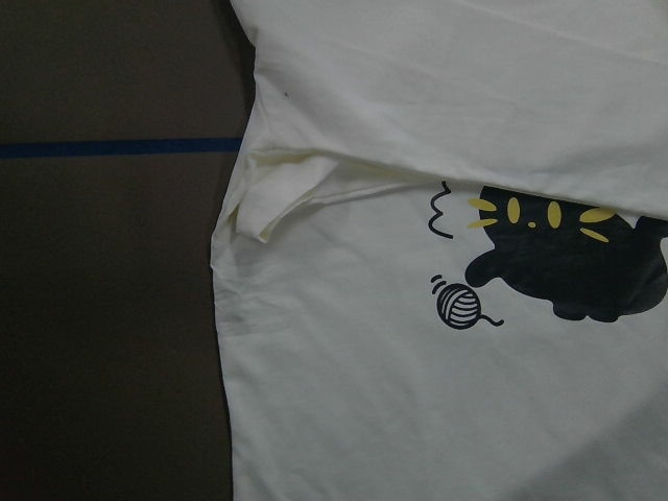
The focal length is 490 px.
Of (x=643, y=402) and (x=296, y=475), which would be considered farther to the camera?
(x=643, y=402)

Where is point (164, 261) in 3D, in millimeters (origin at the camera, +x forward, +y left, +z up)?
(310, 109, -5)

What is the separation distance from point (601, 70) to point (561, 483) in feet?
0.980

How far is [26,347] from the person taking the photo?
29.2 centimetres

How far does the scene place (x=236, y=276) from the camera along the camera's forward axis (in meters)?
0.313

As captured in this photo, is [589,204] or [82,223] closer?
[82,223]

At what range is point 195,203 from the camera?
319 mm

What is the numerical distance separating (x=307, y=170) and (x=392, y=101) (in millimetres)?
80

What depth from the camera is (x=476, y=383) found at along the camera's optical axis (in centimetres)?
31.5

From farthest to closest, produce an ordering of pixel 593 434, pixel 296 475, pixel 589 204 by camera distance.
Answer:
pixel 589 204 → pixel 593 434 → pixel 296 475

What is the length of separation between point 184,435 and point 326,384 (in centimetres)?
9.1

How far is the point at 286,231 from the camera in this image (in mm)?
322

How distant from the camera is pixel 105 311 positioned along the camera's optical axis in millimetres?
300

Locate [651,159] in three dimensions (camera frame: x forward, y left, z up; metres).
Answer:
(0.360, -0.236, 0.070)

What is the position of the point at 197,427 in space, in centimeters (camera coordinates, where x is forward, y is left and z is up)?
(29.5, 8.3, -10.6)

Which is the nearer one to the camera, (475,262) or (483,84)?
(475,262)

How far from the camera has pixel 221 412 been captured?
29.9 centimetres

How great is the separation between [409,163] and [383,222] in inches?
1.81

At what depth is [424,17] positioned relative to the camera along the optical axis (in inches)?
14.25

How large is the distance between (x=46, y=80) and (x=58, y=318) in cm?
15.8

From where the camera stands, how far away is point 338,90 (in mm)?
341

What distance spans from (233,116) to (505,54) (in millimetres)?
207

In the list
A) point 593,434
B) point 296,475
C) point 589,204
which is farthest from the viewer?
point 589,204
